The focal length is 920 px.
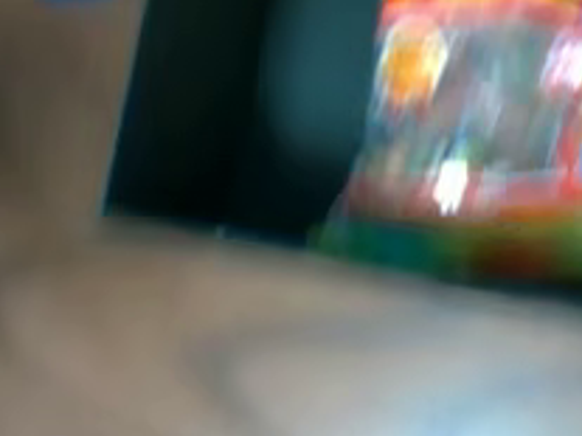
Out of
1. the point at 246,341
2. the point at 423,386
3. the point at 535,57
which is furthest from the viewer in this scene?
the point at 246,341

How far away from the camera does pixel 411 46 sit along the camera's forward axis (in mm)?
325

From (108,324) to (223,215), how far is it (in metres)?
0.067

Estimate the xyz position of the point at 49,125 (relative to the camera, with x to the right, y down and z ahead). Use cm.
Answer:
(-9.7, -4.0, 41.6)

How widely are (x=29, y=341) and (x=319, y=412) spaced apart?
130mm

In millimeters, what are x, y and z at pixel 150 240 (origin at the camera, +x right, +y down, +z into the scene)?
(-53, 8, 391)

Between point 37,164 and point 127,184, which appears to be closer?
point 127,184

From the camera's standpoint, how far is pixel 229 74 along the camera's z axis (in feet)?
1.163

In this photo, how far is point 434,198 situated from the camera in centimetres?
31.3

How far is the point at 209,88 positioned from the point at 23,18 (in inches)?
4.82

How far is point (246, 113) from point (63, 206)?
9.2 centimetres

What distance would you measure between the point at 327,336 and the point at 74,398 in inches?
4.39

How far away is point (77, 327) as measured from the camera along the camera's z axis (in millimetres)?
403

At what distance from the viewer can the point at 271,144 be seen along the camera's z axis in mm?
369

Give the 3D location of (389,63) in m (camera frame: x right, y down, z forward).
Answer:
(0.036, -0.056, 0.330)

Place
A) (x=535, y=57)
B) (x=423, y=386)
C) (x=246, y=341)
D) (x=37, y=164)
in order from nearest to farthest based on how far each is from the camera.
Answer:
(x=535, y=57) → (x=423, y=386) → (x=246, y=341) → (x=37, y=164)

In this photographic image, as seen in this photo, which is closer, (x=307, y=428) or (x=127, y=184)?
(x=127, y=184)

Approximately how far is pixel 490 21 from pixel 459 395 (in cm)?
13.5

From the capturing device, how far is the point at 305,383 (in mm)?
357

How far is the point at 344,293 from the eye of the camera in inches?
13.90

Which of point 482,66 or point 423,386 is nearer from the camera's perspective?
point 482,66

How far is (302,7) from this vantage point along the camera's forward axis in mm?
368

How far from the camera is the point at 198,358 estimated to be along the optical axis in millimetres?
378
